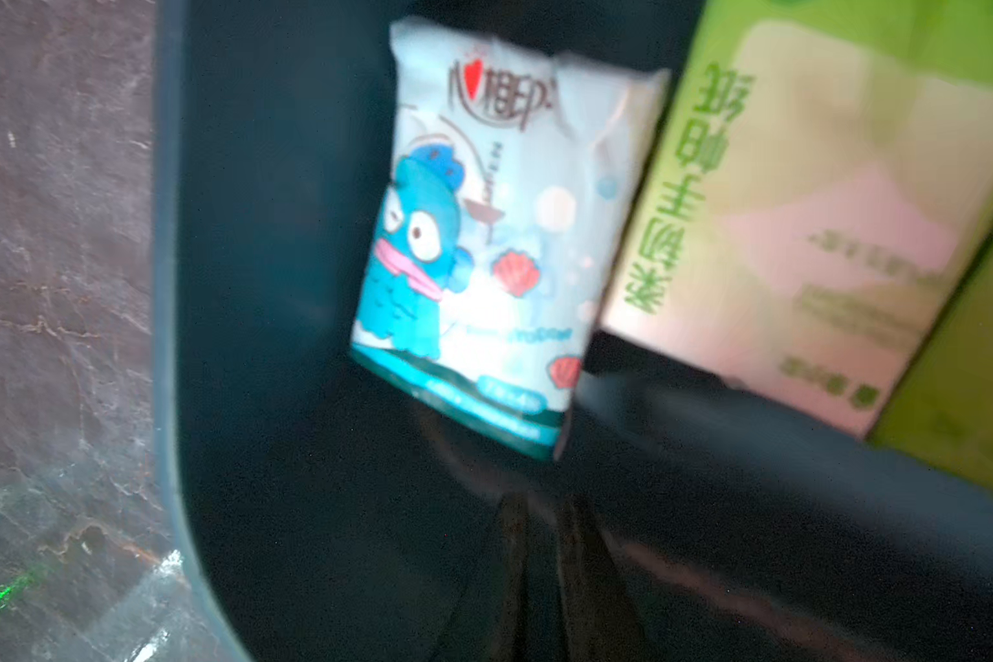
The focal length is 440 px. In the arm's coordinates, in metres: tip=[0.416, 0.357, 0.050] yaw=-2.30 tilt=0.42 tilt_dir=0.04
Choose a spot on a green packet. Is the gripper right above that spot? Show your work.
Green packet: at (894, 41)
Going straight down, the gripper lands at: (568, 448)
Offset right in the picture ≈ 0.054 m
Offset up in the picture ≈ 0.086 m
Picture right, in the arm's axes = (cos(yaw), sin(yaw)) = (cos(-2.30), sin(-2.30)) = (-0.666, -0.746)
Picture up, in the arm's axes = (-sin(yaw), cos(yaw)) = (0.746, -0.666)
Move = offset right × picture right + offset up × picture up = 0.054 × (-0.666, -0.746) + 0.086 × (0.746, -0.666) = (0.028, -0.098) m
Goal = tip + move = (0.416, 0.357) + (0.028, -0.098) = (0.444, 0.259) m
Distance to move = √(0.028² + (-0.098)²) = 0.102 m
Lined up (within 0.02 m)? 0.102 ≥ 0.02, so no
